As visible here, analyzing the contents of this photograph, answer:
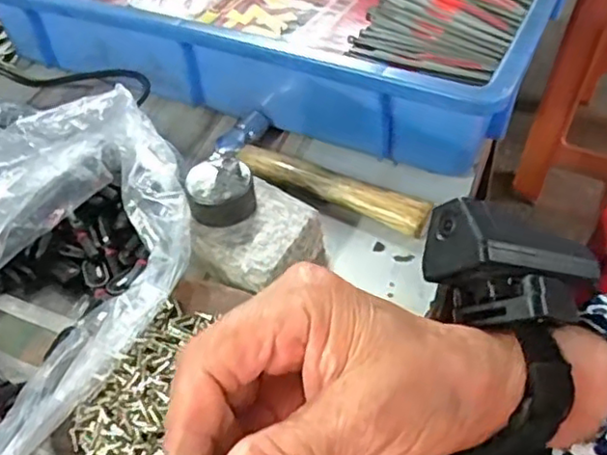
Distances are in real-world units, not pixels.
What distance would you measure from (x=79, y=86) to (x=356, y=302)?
15.48 inches

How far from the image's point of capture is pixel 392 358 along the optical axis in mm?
204

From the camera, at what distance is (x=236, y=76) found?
1.421 feet

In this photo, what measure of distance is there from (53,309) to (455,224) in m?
0.230

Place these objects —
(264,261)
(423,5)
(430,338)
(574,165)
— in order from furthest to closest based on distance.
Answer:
(574,165)
(423,5)
(264,261)
(430,338)

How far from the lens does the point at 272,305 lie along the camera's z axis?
20.2cm

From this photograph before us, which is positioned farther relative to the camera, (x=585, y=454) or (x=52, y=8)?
(x=52, y=8)

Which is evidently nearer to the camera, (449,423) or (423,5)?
(449,423)

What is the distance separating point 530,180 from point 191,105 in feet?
3.285

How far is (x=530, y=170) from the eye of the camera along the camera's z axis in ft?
4.319

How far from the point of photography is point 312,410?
0.196 m

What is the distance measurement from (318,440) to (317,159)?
277 mm

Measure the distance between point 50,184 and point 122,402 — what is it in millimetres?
134

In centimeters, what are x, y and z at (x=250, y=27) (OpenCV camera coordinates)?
(-4.8, -18.0, 56.4)

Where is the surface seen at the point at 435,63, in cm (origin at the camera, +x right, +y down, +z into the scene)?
(9.4, -11.8, 45.5)

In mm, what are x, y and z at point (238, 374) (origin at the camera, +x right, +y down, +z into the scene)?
(-20, 44, 196)

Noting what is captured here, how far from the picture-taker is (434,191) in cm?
42.6

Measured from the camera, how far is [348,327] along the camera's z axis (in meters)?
0.205

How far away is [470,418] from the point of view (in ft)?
0.688

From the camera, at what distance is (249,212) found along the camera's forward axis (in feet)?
1.188

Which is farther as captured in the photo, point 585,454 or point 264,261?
point 264,261

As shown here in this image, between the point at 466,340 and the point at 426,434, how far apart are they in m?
0.036

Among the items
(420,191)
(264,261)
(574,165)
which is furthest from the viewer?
(574,165)
